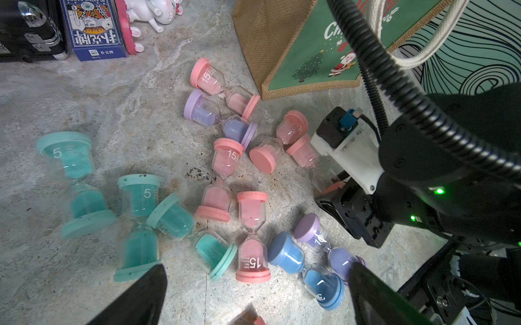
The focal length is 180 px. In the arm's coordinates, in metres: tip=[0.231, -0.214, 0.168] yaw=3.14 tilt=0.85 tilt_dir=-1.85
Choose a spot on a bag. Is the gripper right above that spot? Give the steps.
Bag: pixel (301, 57)
Where the gripper would land: (223, 250)
Offset right in the picture ≈ 0.096 m
Offset up in the picture ≈ 0.253 m
Picture right, in the arm's axes = (cos(yaw), sin(yaw)) = (cos(3.14), sin(3.14)) = (-1.000, 0.002)
Picture up, in the arm's axes = (-sin(yaw), cos(yaw)) = (-0.002, -1.000)
Move = offset right · picture right + offset up · picture up = 0.096 · (-1.000, 0.002) + 0.253 · (-0.002, -1.000) = (-0.097, -0.253) m
Target = tip + move = (0.231, -0.214) + (-0.097, -0.253) = (0.134, -0.467) m
Length of the move = √((-0.097)² + (-0.253)²) = 0.271 m
Lined up (within 0.02 m)? 0.271 ≥ 0.02, so no
